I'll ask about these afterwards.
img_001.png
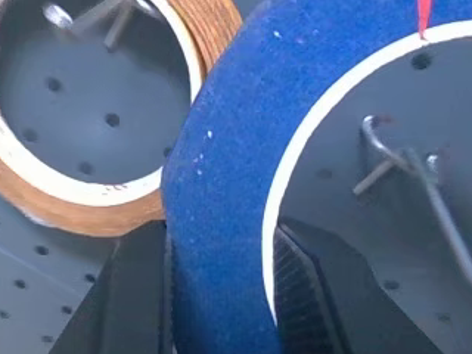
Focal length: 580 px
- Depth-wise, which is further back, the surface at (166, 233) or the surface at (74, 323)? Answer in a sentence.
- Of the surface at (166, 233) and the surface at (74, 323), the more remote from the camera is the surface at (166, 233).
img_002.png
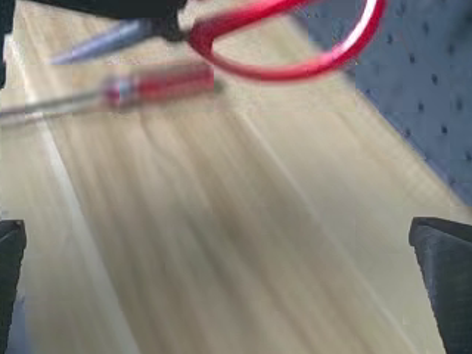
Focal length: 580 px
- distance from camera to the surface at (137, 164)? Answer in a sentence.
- The distance from the camera to the surface at (137, 164) is 40.7cm.
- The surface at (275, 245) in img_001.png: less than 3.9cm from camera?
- no
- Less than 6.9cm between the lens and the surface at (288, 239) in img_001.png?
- no
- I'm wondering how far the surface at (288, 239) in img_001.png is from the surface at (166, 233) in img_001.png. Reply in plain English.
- Straight-line distance, the surface at (166, 233) in img_001.png to the surface at (288, 239) in img_001.png: 1.9cm.
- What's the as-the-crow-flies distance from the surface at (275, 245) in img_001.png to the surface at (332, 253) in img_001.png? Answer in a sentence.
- The direct distance between the surface at (275, 245) in img_001.png and the surface at (332, 253) in img_001.png works out to 1.2cm.
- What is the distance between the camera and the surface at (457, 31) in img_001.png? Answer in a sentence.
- Seen from the camera, the surface at (457, 31) in img_001.png lies at a depth of 9.8cm.
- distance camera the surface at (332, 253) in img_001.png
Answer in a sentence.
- Along the camera's viewing axis, the surface at (332, 253) in img_001.png is 8.8cm out.
